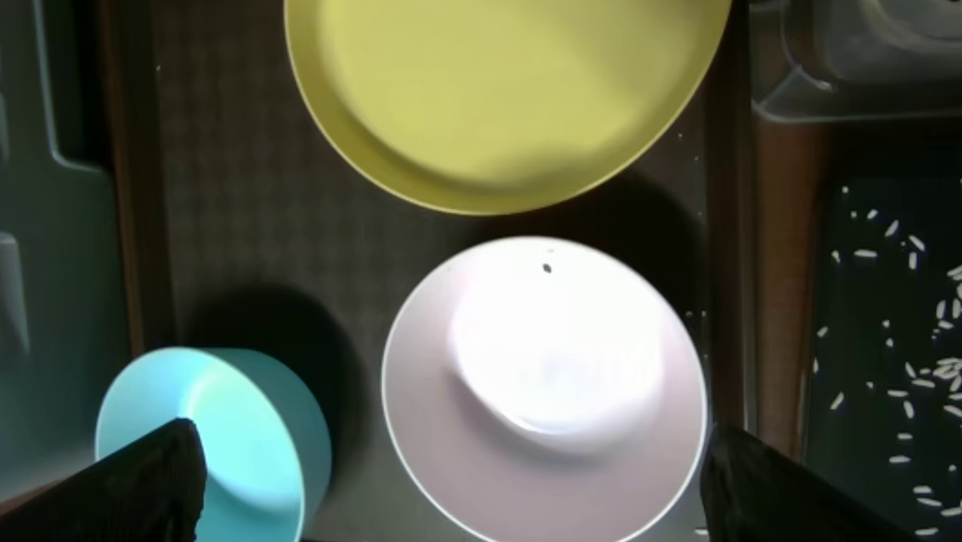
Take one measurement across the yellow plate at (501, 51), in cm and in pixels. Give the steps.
True size ≈ 17.2 cm
Opposite edges: (295, 73), (702, 73)
Apparent size = 702 - 295 = 407 px
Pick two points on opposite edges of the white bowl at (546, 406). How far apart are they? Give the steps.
True size ≈ 12.0 cm
Opposite edges: (426, 279), (663, 515)
Apparent size = √((663 - 426)² + (515 - 279)²) = 334 px
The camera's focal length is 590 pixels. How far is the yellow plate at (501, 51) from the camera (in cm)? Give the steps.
Depth = focal length × true size / apparent size = 590 × 17.2 / 407 = 24.9 cm
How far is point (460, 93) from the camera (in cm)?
26.2
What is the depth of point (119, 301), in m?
0.335
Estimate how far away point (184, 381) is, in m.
0.305
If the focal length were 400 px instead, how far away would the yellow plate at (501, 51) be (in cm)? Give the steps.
Depth = focal length × true size / apparent size = 400 × 17.2 / 407 = 16.9 cm
